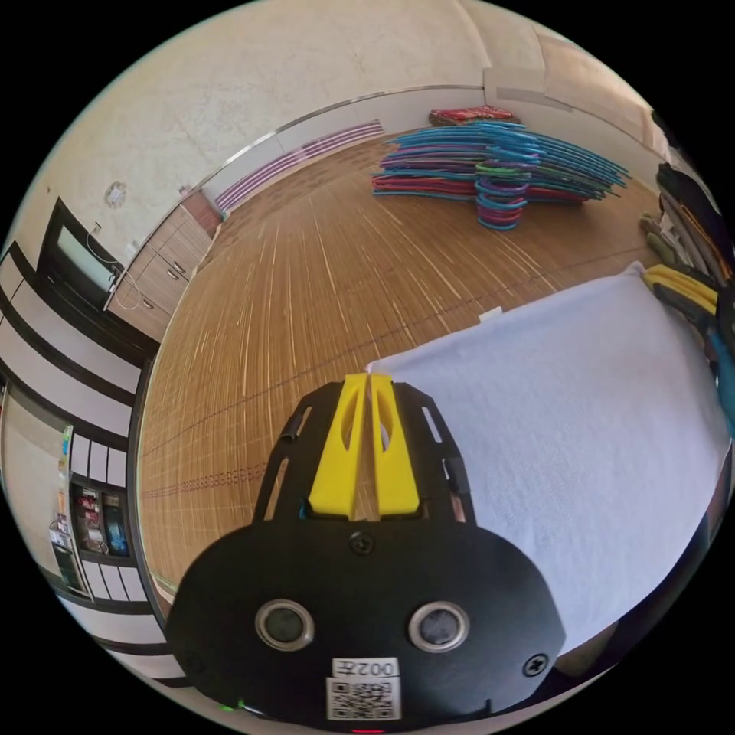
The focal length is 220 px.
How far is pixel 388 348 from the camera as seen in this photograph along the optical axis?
0.235 metres

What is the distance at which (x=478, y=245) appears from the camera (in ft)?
0.868

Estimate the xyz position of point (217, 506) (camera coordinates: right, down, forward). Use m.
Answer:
(-0.208, 0.179, 0.215)

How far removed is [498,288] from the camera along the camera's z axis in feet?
0.737

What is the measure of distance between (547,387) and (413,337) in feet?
0.467

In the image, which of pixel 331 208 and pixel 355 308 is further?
pixel 331 208

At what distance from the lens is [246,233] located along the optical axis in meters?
0.708

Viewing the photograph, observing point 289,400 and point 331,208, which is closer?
point 289,400

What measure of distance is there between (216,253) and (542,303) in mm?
1170

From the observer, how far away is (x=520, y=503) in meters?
0.121

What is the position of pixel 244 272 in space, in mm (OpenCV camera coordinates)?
(-342, -274, 486)

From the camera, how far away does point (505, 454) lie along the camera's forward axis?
0.143 meters

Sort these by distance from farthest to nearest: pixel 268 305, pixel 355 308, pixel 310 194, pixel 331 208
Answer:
pixel 310 194, pixel 331 208, pixel 268 305, pixel 355 308

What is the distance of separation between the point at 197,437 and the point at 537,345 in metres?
0.479

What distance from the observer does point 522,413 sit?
150 mm

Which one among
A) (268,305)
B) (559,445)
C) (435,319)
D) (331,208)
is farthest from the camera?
(331,208)

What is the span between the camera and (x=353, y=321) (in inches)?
10.59

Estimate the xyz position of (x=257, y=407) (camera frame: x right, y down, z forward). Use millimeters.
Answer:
(-152, 45, 264)

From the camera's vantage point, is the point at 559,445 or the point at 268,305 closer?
the point at 559,445

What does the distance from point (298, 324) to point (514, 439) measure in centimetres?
29.9

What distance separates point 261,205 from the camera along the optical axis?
0.900 meters

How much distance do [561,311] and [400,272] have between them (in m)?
0.210

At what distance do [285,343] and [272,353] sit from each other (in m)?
0.025
